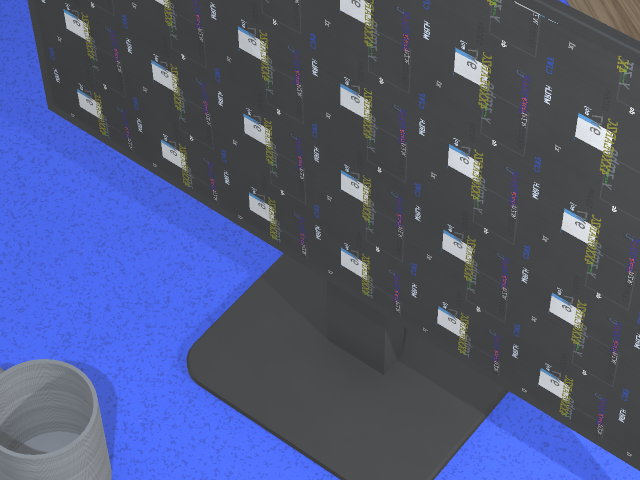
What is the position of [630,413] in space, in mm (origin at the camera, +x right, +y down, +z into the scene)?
(205, 115, 1202)

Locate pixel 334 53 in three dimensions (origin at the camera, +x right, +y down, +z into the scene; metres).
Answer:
(0.009, -0.118, 1.151)

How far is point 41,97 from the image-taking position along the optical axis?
160.7 cm

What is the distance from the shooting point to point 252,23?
118.8cm

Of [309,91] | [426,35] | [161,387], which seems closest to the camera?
[426,35]

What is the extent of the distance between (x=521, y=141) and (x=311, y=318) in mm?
396

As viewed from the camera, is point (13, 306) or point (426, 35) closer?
point (426, 35)

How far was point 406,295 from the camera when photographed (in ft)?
4.224

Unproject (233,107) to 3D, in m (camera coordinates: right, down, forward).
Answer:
(-0.060, -0.093, 1.272)

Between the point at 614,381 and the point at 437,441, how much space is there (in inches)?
8.51

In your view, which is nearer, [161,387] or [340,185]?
[340,185]

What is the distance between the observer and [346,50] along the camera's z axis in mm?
1141

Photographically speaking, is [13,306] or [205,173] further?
[13,306]

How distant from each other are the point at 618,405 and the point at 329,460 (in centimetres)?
25.2

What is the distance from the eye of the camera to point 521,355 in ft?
4.074

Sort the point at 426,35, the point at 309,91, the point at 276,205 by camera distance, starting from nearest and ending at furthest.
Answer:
the point at 426,35, the point at 309,91, the point at 276,205

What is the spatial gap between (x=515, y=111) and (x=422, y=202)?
14.4 centimetres

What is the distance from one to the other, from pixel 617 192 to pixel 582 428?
0.250 metres

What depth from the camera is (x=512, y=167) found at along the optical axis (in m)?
1.109

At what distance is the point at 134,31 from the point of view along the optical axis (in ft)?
4.236

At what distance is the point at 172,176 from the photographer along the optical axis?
139.5 cm

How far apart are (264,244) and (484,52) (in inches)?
18.99

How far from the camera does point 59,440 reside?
138.1 cm
